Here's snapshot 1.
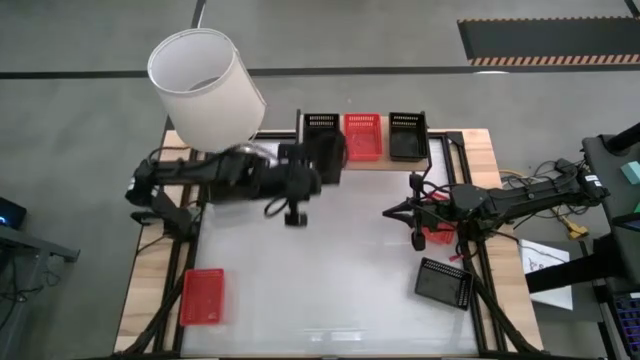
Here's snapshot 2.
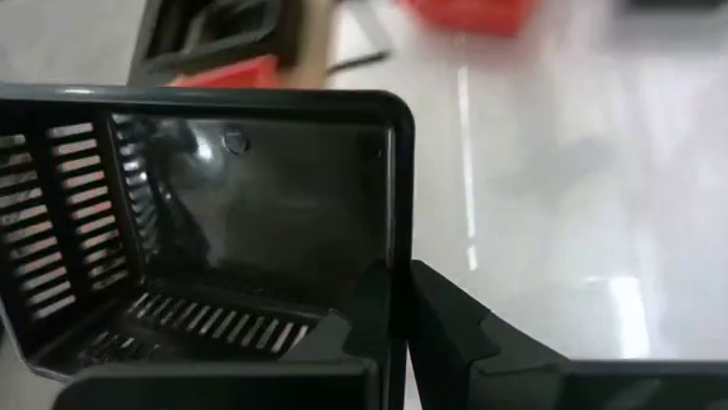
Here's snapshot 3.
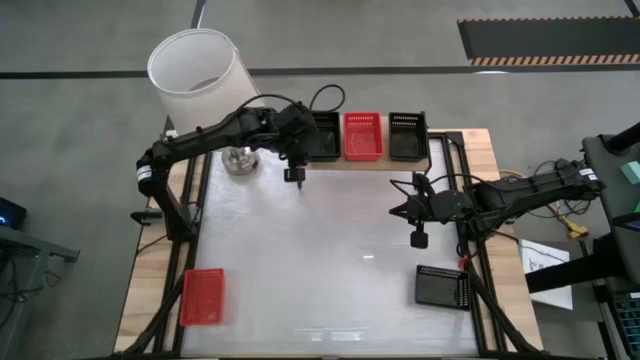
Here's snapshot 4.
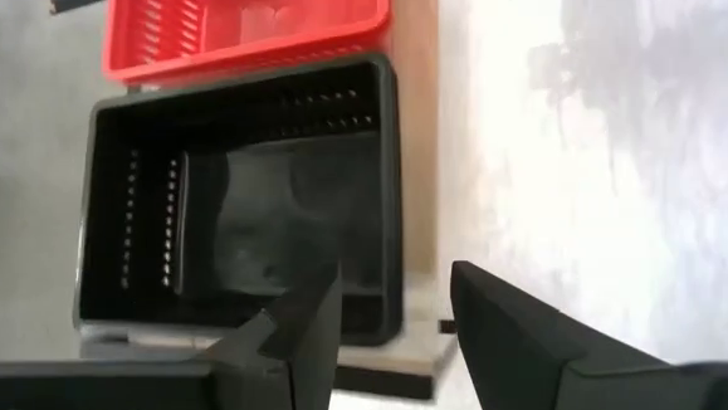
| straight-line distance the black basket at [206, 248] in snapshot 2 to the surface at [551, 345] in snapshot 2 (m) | 0.32 |
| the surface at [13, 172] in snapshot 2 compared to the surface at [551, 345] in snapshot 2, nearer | surface at [13, 172] in snapshot 2 |
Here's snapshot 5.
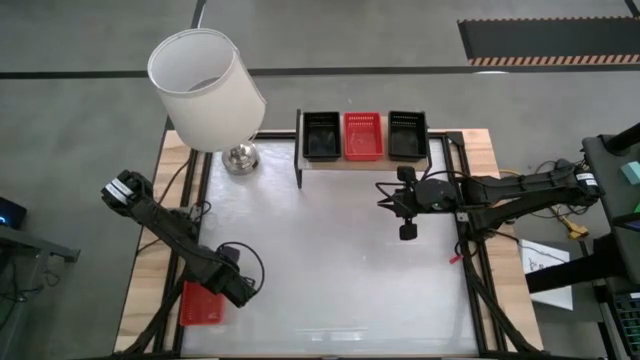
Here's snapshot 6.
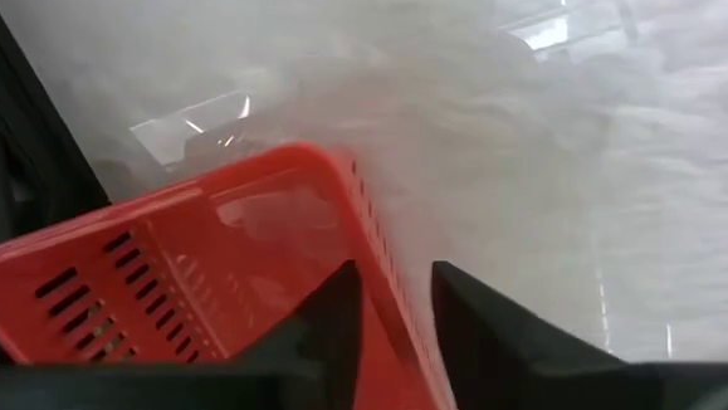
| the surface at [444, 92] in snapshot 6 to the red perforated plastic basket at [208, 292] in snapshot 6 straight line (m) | 0.14 |
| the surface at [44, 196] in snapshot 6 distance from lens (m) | 0.17 |
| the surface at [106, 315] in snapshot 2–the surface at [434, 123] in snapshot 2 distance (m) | 0.38 |
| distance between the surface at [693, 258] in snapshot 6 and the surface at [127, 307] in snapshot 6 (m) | 0.22 |
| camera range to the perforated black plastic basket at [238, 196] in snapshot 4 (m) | 0.23 |
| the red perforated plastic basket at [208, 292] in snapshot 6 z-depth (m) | 0.19 |
